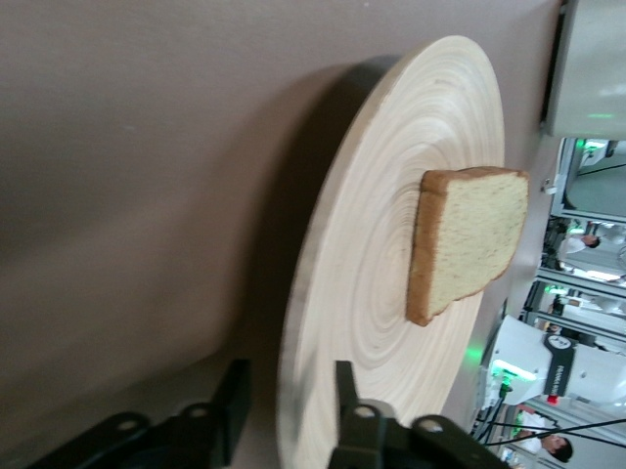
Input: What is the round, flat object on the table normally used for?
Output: Serving or holding food
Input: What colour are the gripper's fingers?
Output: Black
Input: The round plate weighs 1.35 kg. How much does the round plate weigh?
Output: 1.35 kg
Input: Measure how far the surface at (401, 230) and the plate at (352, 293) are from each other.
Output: About 6.5 centimetres
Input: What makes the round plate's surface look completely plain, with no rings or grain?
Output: It isn't plain; it has ring-like grain
